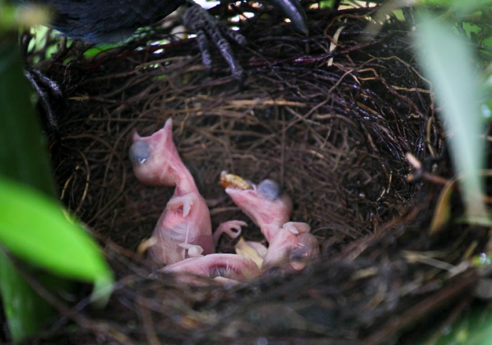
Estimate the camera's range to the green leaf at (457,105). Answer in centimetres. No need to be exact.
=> 21
